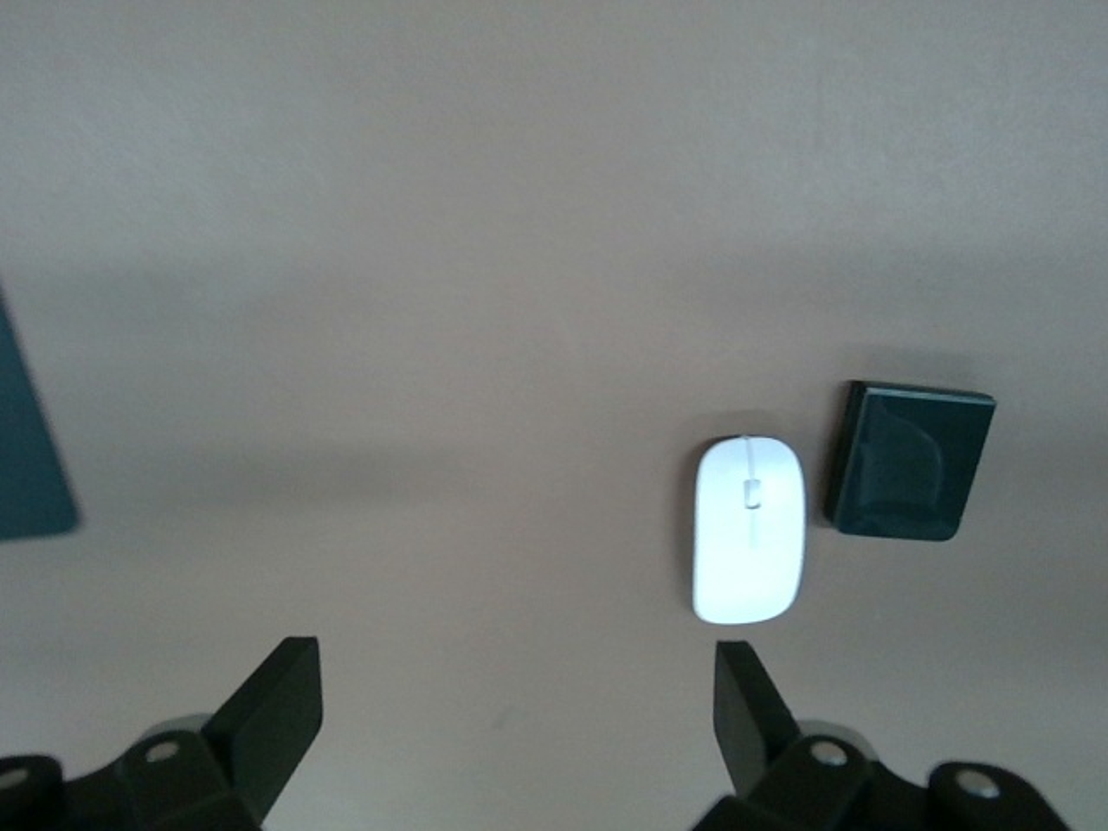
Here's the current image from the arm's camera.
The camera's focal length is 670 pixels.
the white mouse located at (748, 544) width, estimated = 59 mm
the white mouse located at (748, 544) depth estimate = 355 mm
